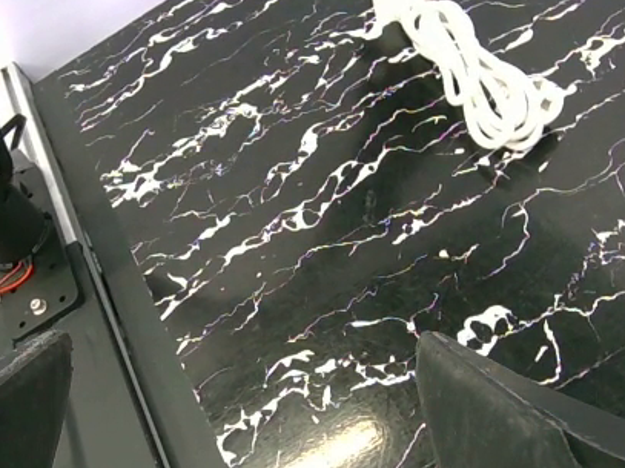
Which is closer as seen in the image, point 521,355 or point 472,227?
point 521,355

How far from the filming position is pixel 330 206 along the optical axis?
0.469 metres

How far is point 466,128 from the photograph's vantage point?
47.7cm

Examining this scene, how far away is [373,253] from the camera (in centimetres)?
43.5

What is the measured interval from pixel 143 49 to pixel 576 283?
19.67 inches

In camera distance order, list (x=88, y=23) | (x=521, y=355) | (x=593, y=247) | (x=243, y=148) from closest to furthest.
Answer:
(x=521, y=355) → (x=593, y=247) → (x=243, y=148) → (x=88, y=23)

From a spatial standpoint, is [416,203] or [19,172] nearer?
[416,203]

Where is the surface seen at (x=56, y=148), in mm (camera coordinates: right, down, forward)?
(-270, -91, 614)

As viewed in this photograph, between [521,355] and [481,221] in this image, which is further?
[481,221]

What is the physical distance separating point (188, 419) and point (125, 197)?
227mm

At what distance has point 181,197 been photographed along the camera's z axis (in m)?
0.517

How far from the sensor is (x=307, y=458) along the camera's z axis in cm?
36.5

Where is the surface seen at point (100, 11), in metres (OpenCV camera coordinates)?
(-0.263, -0.276, 0.735)

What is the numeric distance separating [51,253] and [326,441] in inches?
11.67

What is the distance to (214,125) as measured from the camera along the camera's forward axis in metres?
0.558

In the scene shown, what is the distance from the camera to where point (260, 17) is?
0.630m

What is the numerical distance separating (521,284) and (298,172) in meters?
0.195

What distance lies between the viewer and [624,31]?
0.491m

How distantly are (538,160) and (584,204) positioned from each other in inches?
1.88

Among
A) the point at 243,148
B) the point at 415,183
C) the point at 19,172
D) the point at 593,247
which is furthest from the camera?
the point at 19,172

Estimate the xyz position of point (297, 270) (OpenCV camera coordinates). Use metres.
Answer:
(-0.012, 0.027, 0.444)

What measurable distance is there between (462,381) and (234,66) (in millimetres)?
527

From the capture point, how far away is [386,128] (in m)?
0.499
